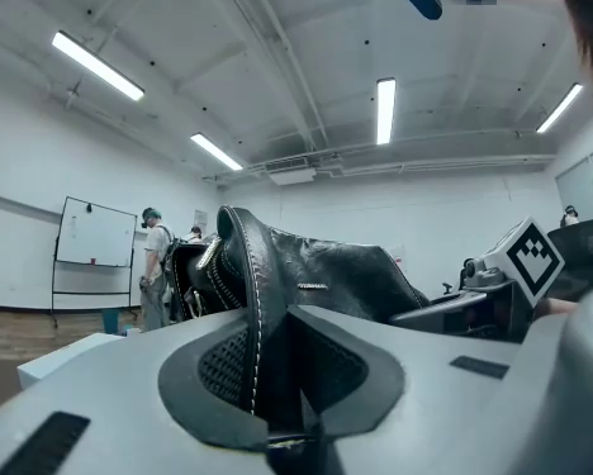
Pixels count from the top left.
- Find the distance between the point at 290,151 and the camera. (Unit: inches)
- ~156.3 in
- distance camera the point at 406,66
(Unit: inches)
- ~75.8 in
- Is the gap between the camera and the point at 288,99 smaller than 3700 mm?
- yes
